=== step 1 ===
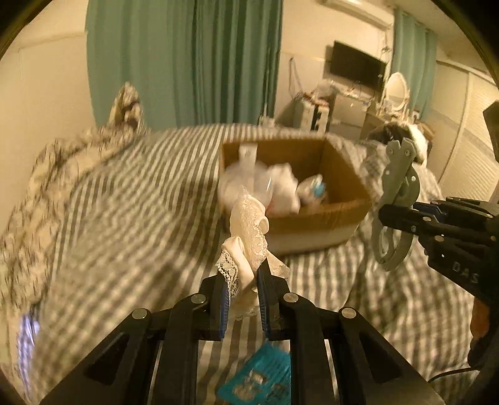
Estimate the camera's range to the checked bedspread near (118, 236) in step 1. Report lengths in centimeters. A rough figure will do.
approx. 25 cm

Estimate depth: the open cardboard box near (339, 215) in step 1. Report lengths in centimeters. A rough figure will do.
approx. 23 cm

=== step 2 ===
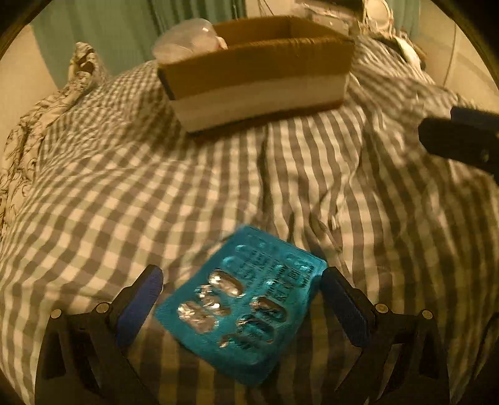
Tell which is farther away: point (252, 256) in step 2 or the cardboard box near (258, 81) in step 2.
the cardboard box near (258, 81) in step 2

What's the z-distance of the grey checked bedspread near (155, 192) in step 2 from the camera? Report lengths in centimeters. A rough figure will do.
approx. 15 cm

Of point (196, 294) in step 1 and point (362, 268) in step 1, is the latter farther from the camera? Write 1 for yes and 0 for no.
1

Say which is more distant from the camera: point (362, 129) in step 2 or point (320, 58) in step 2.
point (362, 129) in step 2

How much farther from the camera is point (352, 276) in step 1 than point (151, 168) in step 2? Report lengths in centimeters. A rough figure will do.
8 cm

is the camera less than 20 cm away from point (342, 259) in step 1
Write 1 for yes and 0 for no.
0

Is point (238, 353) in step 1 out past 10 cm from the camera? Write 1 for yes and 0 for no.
1

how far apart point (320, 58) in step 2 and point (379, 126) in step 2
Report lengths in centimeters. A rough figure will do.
approx. 10 cm

